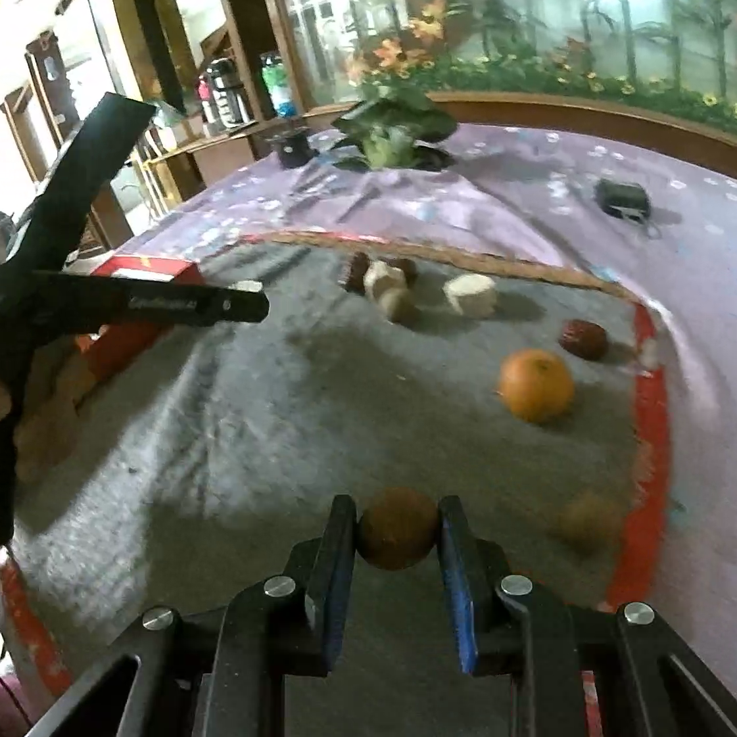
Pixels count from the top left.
The leafy green plant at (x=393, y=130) doesn't move, so does the brown round fruit at (x=397, y=530) have to travel farther from the camera or closer to the camera to get to it?
[a] farther
[b] closer
=> a
To get to the leafy green plant, does the brown round fruit at (x=397, y=530) need to travel up or down in the frame?
[a] up
[b] down
=> a
